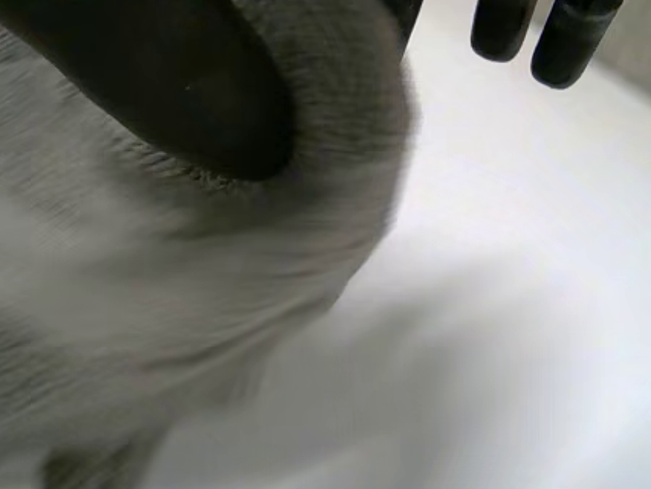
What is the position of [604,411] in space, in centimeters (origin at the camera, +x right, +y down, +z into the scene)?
(16.4, 9.8, 35.8)

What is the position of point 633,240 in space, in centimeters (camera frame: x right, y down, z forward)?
(23.5, -0.3, 46.1)

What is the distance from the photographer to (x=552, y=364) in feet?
1.23

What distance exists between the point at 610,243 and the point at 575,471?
192mm

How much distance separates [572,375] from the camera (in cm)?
37.3

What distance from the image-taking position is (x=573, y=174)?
49.9 centimetres

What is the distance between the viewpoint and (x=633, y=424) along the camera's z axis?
35.5cm

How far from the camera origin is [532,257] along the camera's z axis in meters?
0.43

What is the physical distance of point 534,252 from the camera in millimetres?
434

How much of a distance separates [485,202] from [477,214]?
0.02 m

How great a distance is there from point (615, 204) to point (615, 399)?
0.18m

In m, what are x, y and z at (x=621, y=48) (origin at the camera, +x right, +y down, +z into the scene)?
(0.305, -0.203, 0.613)

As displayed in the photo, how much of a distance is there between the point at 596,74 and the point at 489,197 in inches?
9.95

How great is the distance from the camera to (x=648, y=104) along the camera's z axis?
601 millimetres

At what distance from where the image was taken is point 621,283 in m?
0.43

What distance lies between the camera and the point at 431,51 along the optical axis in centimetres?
57.9

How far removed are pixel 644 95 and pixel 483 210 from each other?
289 mm
